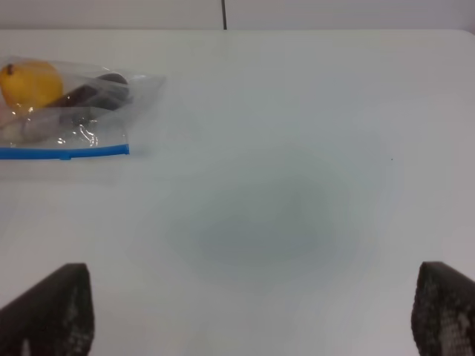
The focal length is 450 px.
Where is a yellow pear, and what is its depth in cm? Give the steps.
Location: (32, 83)
Endpoints: (23, 62), (39, 107)
Size in the image = √((39 − 23)² + (107 − 62)²) = 48 px
Real size ≈ 5.1 cm
Depth = focal length × real size ÷ size in the image = 450 × 5.1 ÷ 48 = 47.8 cm
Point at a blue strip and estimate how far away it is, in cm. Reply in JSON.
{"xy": [7, 152], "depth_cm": 45.2}
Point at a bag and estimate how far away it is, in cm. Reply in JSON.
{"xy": [64, 110], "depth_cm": 52.1}
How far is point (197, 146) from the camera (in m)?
0.500
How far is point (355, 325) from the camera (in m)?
0.361
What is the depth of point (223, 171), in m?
0.474
